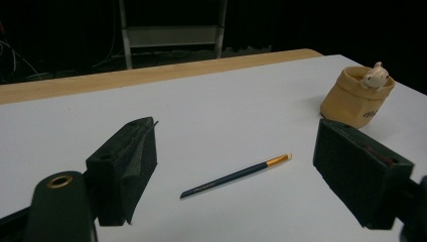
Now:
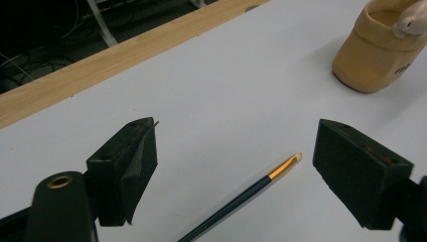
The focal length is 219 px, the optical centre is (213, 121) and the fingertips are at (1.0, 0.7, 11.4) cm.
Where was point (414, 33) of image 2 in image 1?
[374, 86]
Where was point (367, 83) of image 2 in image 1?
[344, 120]
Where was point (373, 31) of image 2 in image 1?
[348, 83]
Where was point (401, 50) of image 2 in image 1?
[366, 98]
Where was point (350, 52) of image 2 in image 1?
[333, 97]
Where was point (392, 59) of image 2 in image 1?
[360, 104]
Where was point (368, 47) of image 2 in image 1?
[344, 94]
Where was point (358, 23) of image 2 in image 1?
[339, 78]
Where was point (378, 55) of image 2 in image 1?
[350, 100]
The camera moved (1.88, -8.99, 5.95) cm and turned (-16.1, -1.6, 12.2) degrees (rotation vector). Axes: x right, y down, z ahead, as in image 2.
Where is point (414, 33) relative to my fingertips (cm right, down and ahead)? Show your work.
Same point in image 1: (374, 86)
Lens distortion: small
Corrected for the turn = (374, 86) rotated by (16.1, 1.6, -12.2) degrees = (384, -24)
Parallax in y = -24 - 33 = -57 px
Pixels from centre = -24 - 121 = -145 px
Depth = (focal length * move down - pixels from centre * move ahead) / parallax = (219 * (-8.99) - (-145) * 5.95) / (-57) = (-1968.81 - (-862.75)) / (-57) = -1106.06 / (-57) = 19.4 cm
Right of the camera = (x - centre x) * depth / focal length = (414 - 213) * 19.4 / 219 = 17.8 cm
Down from the camera = (y - centre y) * depth / focal length = (33 - 121) * 19.4 / 219 = -7.8 cm
Offset = (right, down, depth) - fingertips = (17.8, -7.8, 19.4) - (1.0, 0.7, 11.4) = (16.8, -8.5, 8.0) cm
Would the fingertips close on that exact spot? no
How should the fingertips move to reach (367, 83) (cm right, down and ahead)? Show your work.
Same point in image 1: (344, 120)
Lens distortion: small
Corrected for the turn = (344, 120) rotated by (16.1, 1.6, -12.2) degrees = (351, 25)
Parallax in y = 25 - 83 = -58 px
Pixels from centre = 25 - 121 = -96 px
Depth = (focal length * move down - pixels from centre * move ahead) / parallax = (219 * (-8.99) - (-96) * 5.95) / (-58) = (-1968.81 - (-571.2)) / (-58) = -1397.61 / (-58) = 24.1 cm
Right of the camera = (x - centre x) * depth / focal length = (367 - 213) * 24.1 / 219 = 16.9 cm
Down from the camera = (y - centre y) * depth / focal length = (83 - 121) * 24.1 / 219 = -4.2 cm
Offset = (right, down, depth) - fingertips = (16.9, -4.2, 24.1) - (1.0, 0.7, 11.4) = (15.9, -4.9, 12.7) cm
Would the fingertips close on that exact spot? no
